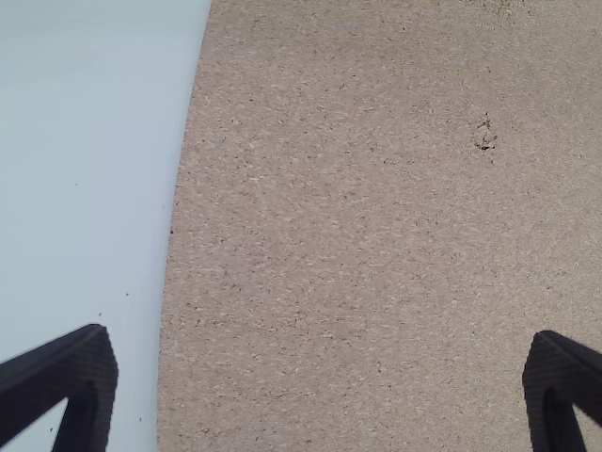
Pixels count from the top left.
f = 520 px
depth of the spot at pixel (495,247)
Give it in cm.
About 20.3 cm.
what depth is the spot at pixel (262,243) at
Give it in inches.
The camera is 7.5 in from the spot at pixel (262,243).
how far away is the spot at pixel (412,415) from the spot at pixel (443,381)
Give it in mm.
Best guess: 19 mm.
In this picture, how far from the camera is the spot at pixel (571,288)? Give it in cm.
Roughly 20.8 cm.
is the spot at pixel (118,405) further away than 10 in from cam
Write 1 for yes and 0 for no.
0
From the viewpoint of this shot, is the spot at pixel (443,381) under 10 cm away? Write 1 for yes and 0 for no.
0
